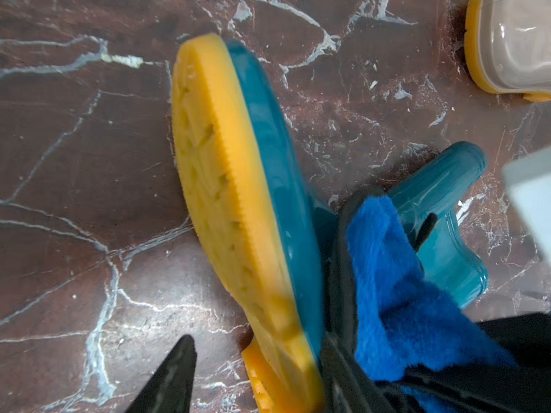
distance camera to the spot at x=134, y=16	5.2 inches
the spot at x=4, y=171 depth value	4.3 inches
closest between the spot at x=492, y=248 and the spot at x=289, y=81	the spot at x=289, y=81
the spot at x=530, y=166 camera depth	3.2 inches
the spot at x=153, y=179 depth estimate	5.7 inches
